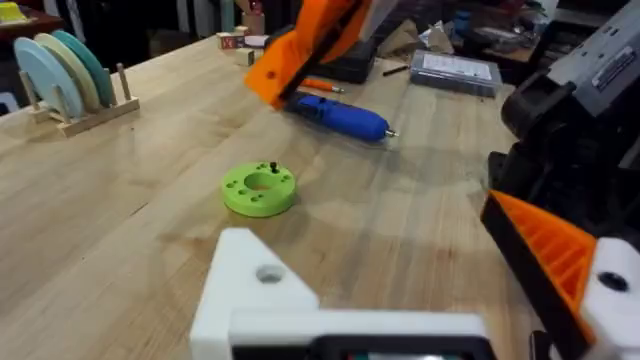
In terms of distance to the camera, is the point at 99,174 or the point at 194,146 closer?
the point at 99,174

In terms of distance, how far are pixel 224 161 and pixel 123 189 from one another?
0.129m

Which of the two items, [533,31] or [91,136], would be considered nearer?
[91,136]

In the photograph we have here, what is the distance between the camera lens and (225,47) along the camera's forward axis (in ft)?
2.953

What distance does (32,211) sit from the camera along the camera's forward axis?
0.389 metres

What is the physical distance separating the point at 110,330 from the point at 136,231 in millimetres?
114

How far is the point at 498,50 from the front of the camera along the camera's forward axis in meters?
1.284

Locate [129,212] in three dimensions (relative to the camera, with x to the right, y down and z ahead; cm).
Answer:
(-20.7, 3.2, 40.1)

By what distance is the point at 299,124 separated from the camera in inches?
23.99

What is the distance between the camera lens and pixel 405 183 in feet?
1.636

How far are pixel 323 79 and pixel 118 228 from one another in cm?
53.8

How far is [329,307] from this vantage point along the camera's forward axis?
1.073 ft

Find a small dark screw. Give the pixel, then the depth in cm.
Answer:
(274, 167), 45.5 cm

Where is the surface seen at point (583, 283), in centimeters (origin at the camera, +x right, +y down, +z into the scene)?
(10.0, 3.8, 13.7)

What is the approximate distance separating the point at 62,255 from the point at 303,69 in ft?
0.938

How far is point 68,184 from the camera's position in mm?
431

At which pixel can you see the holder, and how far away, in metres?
[262,293], 0.114 metres

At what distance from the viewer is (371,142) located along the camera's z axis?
0.581m

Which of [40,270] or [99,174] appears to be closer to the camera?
[40,270]
